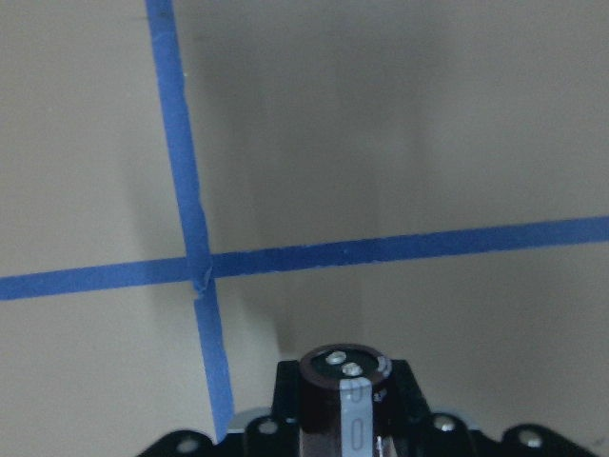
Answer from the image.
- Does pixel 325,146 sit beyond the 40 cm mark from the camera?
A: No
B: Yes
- A: No
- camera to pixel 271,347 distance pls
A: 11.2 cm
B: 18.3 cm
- B: 18.3 cm
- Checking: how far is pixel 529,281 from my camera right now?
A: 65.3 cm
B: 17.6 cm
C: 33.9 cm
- B: 17.6 cm
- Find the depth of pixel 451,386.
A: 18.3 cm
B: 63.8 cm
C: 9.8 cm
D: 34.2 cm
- A: 18.3 cm
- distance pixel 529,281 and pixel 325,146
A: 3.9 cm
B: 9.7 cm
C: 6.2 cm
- B: 9.7 cm
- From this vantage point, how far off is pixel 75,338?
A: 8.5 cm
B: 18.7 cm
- B: 18.7 cm
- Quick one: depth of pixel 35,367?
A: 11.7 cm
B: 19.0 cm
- B: 19.0 cm
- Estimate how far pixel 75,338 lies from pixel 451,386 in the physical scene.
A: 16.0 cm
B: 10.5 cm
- A: 16.0 cm
